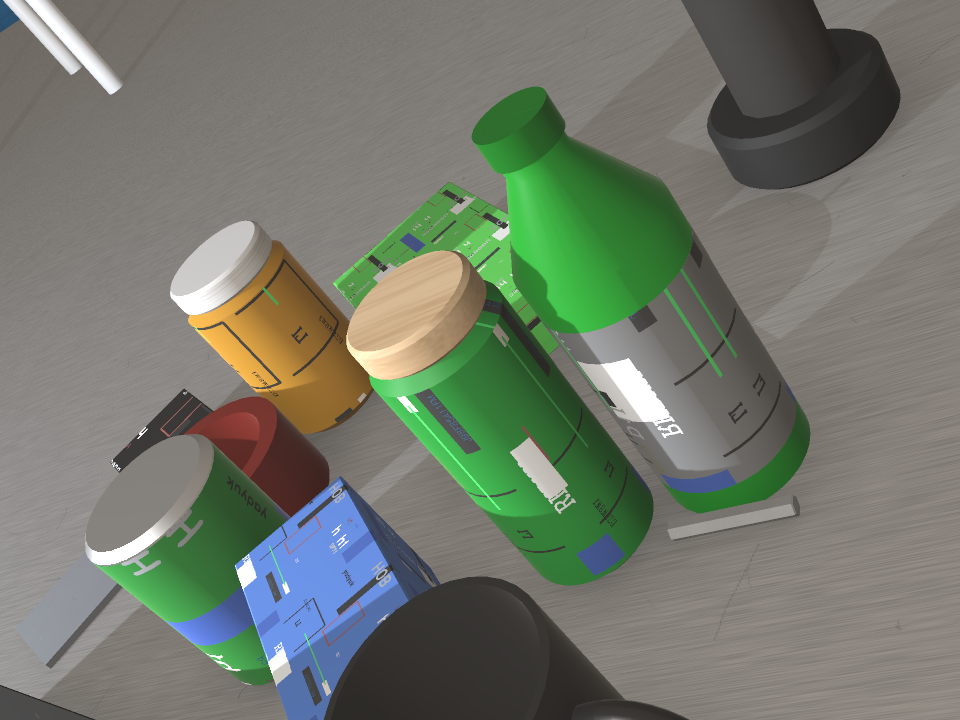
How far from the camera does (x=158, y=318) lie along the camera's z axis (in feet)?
3.212

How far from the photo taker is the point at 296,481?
62.6cm

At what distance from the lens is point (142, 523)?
49.9 cm

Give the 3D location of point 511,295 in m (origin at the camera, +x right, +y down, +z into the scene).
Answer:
(0.016, -0.034, 0.599)

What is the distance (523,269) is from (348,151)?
623mm

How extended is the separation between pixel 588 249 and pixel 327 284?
0.467 meters

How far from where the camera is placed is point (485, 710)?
0.400m

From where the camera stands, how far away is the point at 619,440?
1.755 feet

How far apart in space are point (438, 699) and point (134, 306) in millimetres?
728

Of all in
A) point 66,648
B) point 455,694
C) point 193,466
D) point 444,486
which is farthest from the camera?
point 66,648

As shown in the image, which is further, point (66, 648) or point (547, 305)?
point (66, 648)

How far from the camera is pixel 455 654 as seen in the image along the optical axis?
15.13 inches

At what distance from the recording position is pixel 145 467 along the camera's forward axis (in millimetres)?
535

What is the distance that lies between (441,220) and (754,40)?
0.227 meters

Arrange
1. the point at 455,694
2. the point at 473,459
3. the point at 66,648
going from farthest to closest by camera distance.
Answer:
the point at 66,648 > the point at 473,459 > the point at 455,694

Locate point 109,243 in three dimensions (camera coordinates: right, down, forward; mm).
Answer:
(-391, -123, 1212)

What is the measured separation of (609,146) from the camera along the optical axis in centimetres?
74.0

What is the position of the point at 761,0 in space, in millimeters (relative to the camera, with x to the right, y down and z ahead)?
(134, -172, 548)

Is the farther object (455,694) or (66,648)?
(66,648)

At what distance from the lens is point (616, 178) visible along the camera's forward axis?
398mm

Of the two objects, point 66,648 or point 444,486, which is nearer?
point 444,486

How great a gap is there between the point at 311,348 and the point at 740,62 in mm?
279

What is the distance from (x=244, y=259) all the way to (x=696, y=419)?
29.5cm
